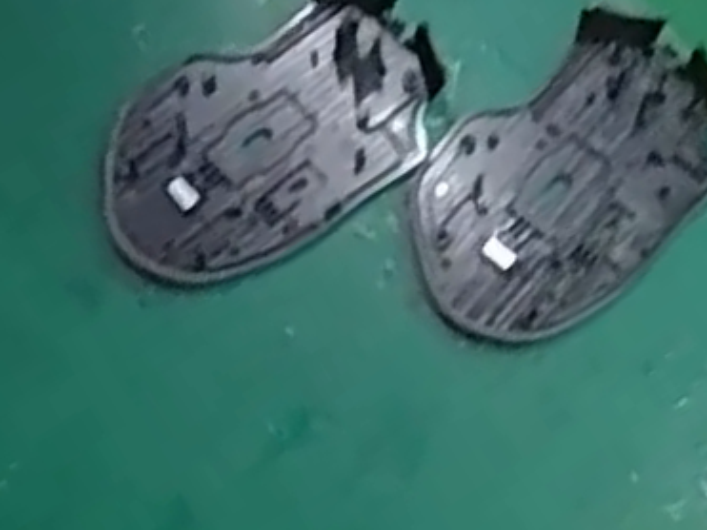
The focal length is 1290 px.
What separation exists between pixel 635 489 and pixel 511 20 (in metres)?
0.16

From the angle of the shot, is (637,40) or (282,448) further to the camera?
(637,40)

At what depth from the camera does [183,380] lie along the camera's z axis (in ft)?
1.29

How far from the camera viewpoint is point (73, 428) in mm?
389

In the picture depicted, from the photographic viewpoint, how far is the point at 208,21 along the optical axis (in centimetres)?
43.7

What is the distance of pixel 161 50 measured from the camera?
434 mm

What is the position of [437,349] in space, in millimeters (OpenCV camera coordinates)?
(26, 26, 394)

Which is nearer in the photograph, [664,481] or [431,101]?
[664,481]

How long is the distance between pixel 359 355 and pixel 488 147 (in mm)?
82

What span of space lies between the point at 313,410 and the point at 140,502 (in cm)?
5.7

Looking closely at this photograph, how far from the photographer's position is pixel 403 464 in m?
0.38

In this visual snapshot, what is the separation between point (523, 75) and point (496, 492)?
139 mm

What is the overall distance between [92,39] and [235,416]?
140 millimetres

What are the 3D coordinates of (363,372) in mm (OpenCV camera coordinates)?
(3, 33, 391)

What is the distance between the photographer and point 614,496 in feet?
1.24

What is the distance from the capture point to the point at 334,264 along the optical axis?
0.41 meters

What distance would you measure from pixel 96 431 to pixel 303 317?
71 millimetres

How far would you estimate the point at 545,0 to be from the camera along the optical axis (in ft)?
1.43

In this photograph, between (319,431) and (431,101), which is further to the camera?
(431,101)

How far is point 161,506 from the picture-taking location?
38.0 cm

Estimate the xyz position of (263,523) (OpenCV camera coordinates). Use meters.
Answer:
(-0.026, 0.075, 0.376)
